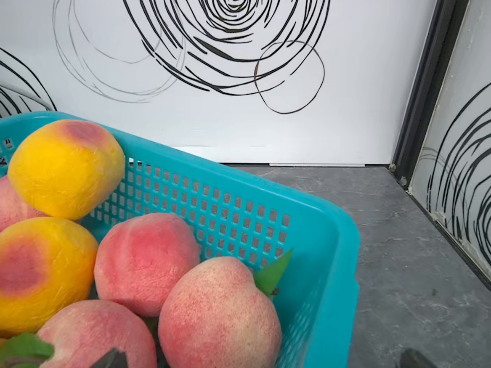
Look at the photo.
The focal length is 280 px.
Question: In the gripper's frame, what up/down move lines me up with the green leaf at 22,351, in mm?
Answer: In the gripper's frame, the vertical correction needed to align with the green leaf at 22,351 is 62 mm down.

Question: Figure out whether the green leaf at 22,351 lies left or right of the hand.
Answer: The answer is left.

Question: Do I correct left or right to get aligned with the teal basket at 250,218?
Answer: Easy: left.

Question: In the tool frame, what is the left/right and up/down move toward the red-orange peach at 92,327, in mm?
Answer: Shift 95 mm to the left and 53 mm down.

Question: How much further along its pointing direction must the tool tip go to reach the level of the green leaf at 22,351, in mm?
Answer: Still 33 mm.

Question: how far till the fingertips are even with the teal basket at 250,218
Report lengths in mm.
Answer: 130 mm or so.

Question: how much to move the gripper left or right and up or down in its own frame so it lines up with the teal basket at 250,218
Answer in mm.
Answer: The sideways and vertical offset from the gripper's axis to the teal basket at 250,218 is 12 mm to the left and 48 mm down.

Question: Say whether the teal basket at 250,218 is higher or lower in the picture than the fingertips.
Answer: The teal basket at 250,218 is higher in the picture.

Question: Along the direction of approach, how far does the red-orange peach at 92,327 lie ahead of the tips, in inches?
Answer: That'd be 1.6 in.

